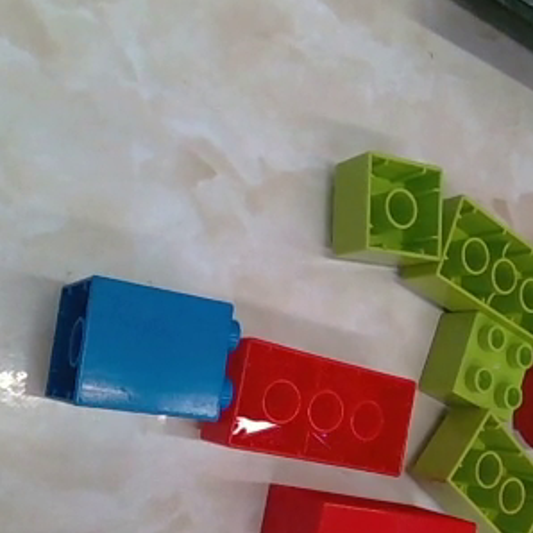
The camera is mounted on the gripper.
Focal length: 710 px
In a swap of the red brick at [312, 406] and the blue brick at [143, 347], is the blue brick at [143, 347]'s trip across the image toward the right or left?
Right.
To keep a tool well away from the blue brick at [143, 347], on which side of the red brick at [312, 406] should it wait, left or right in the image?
Right.
